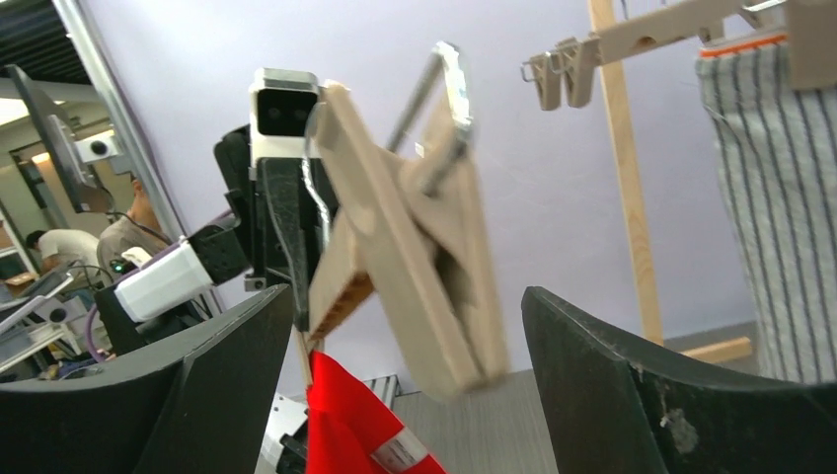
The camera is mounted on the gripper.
<question>Should the end effector go left or right so it's aligned with the striped cloth at (x=774, y=120)?</question>
<answer>right</answer>
<question>Robot, how far are your fingertips from the clip at (x=408, y=251), in cm?</question>
<answer>8cm</answer>
